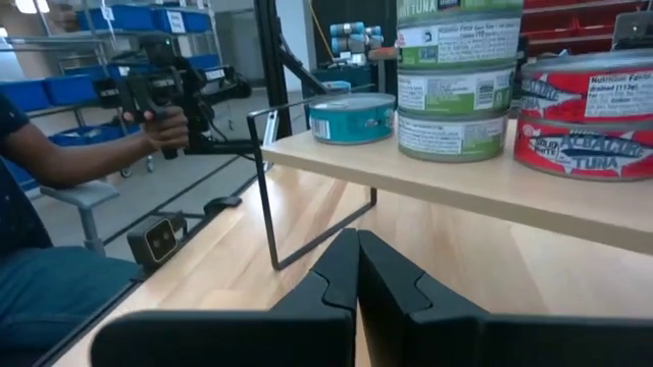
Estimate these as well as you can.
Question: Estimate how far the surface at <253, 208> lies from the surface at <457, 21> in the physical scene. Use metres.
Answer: Roughly 0.408 m in a straight line.

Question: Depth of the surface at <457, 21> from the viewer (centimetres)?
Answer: Depth: 20.2 cm.

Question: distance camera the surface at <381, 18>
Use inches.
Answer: It's roughly 148.2 in from the lens.

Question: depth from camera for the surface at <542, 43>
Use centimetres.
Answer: About 329.1 cm.

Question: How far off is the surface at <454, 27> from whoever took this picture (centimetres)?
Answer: The camera is 20.4 cm from the surface at <454, 27>.

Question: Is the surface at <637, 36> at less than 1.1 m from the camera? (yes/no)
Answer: No

